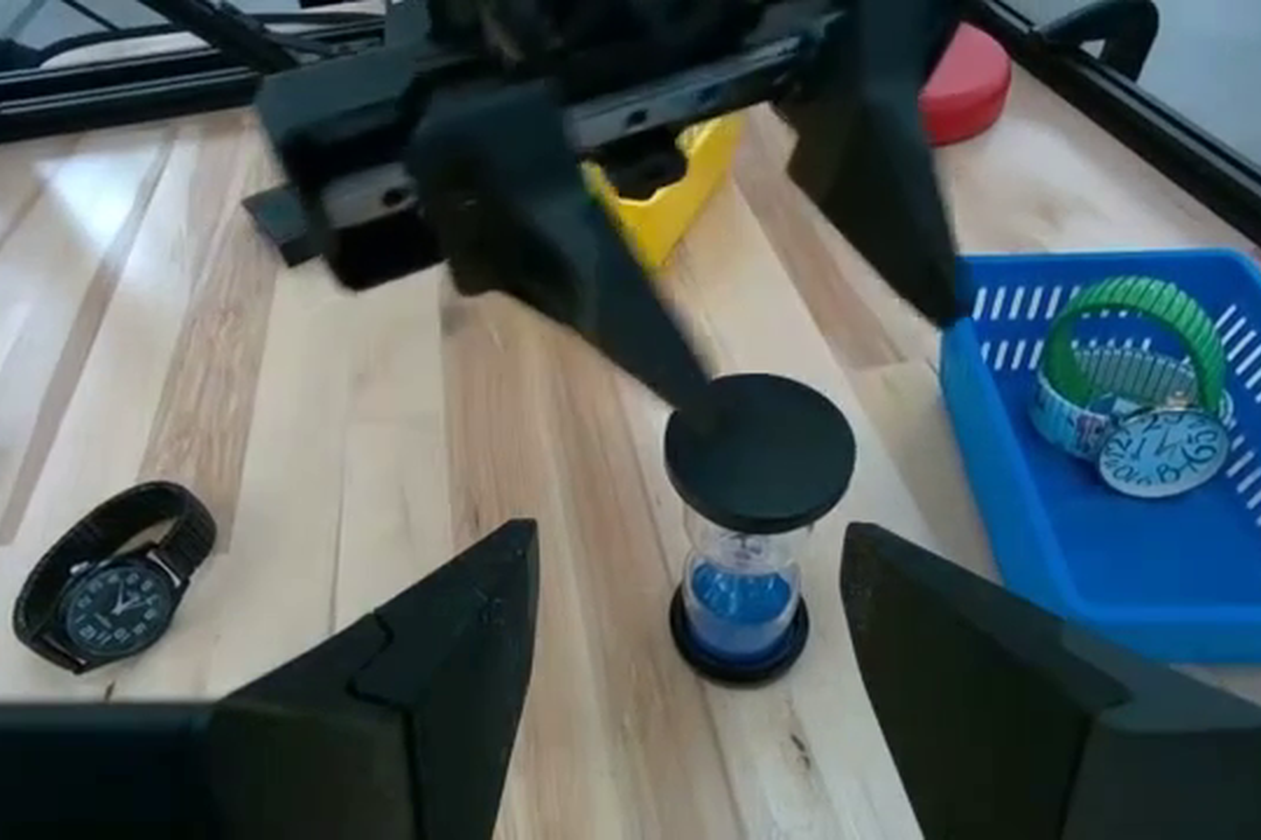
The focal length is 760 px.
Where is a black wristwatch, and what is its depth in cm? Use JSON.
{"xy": [101, 593], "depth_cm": 25.1}
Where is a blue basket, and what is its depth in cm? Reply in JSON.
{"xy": [1213, 575], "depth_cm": 25.4}
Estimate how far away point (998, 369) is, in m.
0.315
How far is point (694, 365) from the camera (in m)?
0.152
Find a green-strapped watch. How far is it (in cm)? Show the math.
Pixel: (1129, 409)
Edge pixels: (1131, 278), (1131, 493)
Size in pixels = 493 − 278 = 215 px
Actual size ≈ 7.7 cm
Distance from the camera = focal length × actual size / size in pixels = 760 × 7.7 / 215 = 27.2 cm
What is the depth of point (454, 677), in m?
0.069
